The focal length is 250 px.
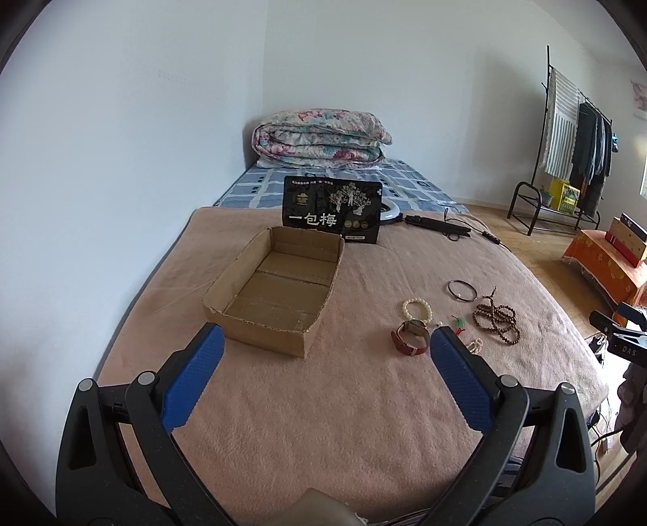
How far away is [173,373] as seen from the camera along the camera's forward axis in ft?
0.233

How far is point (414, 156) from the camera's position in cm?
172.7

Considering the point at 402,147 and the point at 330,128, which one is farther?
the point at 402,147

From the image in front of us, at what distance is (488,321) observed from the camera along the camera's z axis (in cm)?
39.0

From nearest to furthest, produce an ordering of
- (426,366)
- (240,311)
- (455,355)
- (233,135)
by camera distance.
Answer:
(455,355) → (426,366) → (240,311) → (233,135)

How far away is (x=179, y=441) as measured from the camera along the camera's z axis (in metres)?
0.200

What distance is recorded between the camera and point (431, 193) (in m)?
1.074

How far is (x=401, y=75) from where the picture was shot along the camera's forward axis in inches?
54.19

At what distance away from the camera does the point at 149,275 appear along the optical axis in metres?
0.455

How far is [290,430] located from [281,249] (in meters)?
0.378

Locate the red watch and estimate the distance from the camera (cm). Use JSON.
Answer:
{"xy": [411, 339], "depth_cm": 36.5}

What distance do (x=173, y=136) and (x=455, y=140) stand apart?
193.8 centimetres

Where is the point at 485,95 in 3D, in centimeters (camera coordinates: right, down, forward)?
(131.4, -131.0, 140.5)

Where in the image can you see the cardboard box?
(227, 308)

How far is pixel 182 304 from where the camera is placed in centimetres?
39.3

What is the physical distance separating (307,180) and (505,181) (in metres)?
2.188

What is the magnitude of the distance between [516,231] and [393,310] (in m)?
1.846

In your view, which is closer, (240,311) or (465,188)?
(240,311)

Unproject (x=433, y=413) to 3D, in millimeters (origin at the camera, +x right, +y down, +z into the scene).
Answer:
(142, 207, 255)
